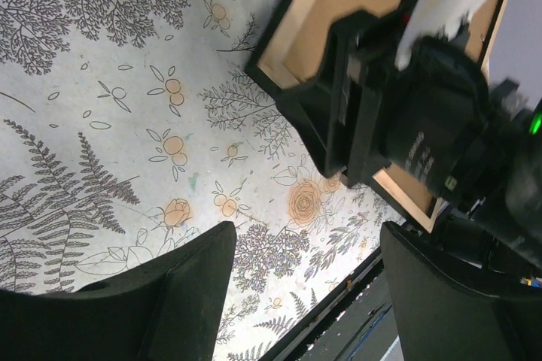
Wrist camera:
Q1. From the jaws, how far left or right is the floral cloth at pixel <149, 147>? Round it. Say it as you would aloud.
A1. Left ten centimetres

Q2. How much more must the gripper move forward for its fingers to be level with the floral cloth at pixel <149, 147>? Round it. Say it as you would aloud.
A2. Six centimetres

